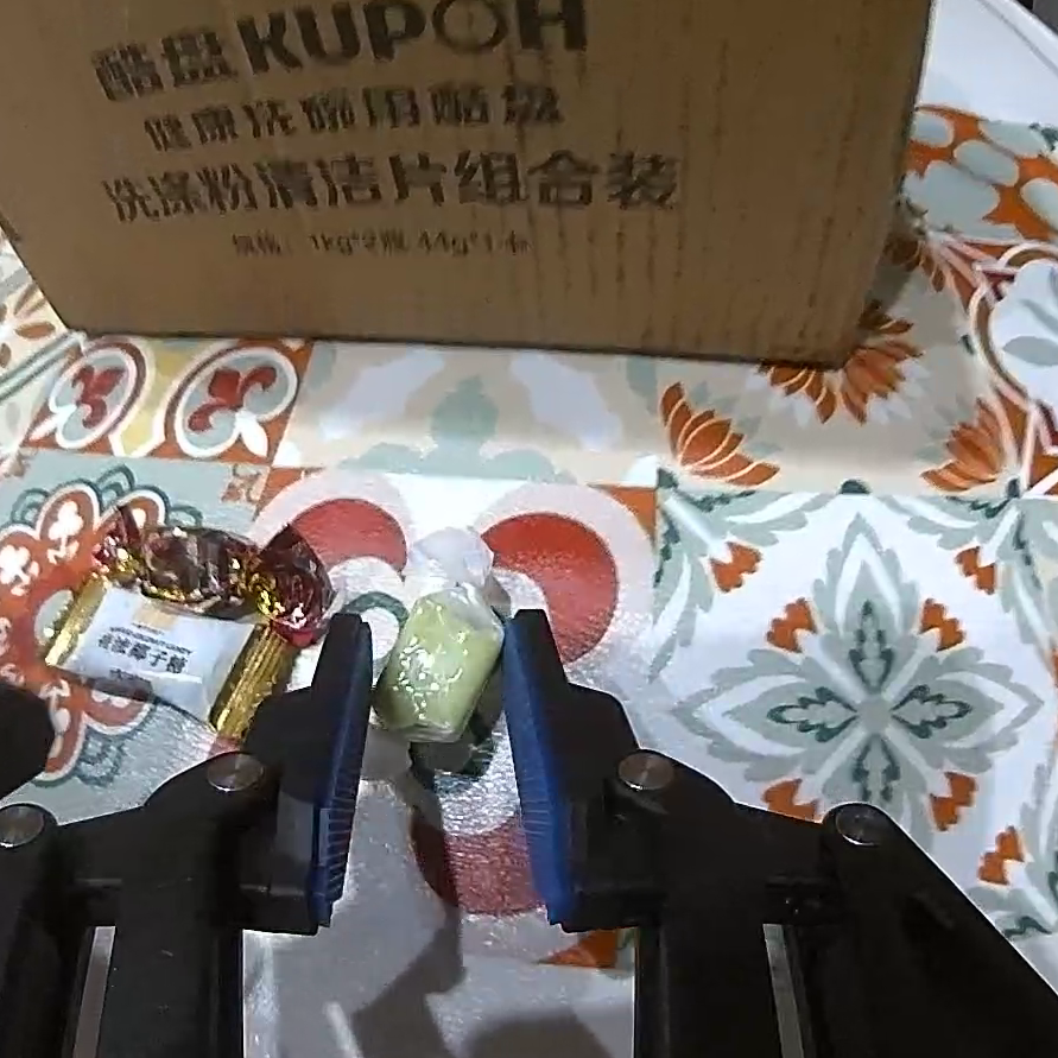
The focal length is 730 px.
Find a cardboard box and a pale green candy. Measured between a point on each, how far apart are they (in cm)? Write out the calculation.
Cardboard box: at (455, 6), depth ≈ 11.0 cm
Pale green candy: at (448, 644), depth ≈ 12.2 cm
Gap in the image plane ≈ 10.9 cm
Depth gap = 12.2 - 11.0 = 1.2 cm
Straight-line distance = √(gap in the image plane² + depth gap²) = √(10.9² + 1.2²) = 11.0 cm
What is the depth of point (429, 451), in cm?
17.1
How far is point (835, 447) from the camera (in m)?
0.151
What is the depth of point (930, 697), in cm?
11.3
